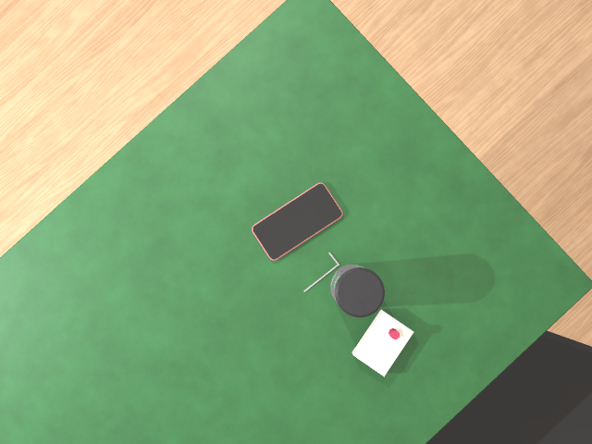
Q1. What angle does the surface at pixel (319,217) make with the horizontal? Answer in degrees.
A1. about 0°

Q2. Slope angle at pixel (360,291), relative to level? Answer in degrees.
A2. about 0°

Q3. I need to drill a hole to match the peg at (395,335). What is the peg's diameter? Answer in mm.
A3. about 14 mm

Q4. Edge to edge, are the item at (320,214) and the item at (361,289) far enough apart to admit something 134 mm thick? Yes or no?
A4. no

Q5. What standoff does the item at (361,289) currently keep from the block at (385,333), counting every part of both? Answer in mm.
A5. about 25 mm

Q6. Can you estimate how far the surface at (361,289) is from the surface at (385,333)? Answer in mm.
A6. about 127 mm

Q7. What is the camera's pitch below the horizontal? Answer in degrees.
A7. about 88°

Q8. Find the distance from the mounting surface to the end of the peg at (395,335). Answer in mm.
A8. about 20 mm

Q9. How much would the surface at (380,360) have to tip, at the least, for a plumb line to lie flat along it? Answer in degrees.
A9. about 90°

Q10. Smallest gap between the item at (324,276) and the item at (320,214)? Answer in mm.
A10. about 38 mm

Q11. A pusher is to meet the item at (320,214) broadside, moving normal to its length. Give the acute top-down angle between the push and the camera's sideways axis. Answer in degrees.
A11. about 57°

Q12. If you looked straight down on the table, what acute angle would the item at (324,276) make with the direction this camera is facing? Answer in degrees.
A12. about 52°

